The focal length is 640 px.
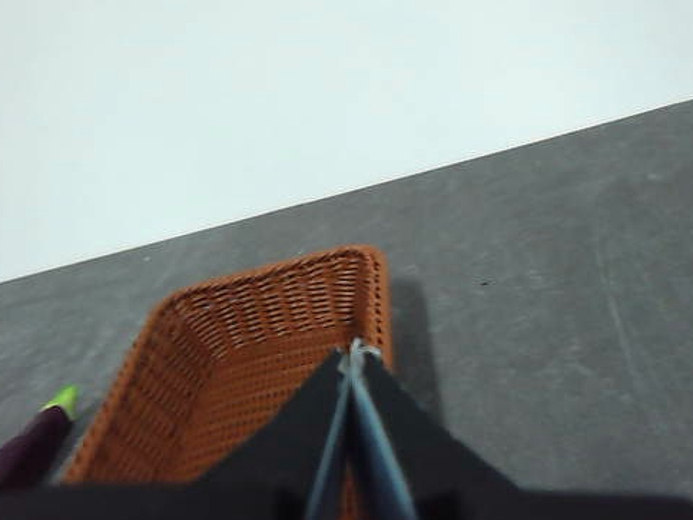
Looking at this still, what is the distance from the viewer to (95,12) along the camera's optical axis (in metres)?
0.69

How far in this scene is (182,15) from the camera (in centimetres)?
68.7

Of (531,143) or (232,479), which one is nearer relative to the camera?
(232,479)

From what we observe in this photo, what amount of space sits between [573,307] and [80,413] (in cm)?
39.4

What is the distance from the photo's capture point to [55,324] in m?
0.69

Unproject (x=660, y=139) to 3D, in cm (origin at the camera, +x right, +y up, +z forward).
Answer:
(33.1, 12.7, 67.3)

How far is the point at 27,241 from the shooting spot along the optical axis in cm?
82.4

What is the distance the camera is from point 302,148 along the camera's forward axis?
759mm

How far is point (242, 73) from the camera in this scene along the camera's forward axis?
717 mm

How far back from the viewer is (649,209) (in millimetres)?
560

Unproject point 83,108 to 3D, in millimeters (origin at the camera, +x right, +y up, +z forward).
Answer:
(-299, 174, 739)

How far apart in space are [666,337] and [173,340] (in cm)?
35.0

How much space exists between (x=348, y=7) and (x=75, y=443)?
491 mm

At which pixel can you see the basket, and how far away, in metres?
(246, 361), 0.512 metres

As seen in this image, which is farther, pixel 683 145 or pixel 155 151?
pixel 155 151

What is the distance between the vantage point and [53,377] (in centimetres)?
59.6

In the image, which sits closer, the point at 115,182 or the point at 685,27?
the point at 685,27

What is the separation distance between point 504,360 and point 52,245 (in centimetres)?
62.0
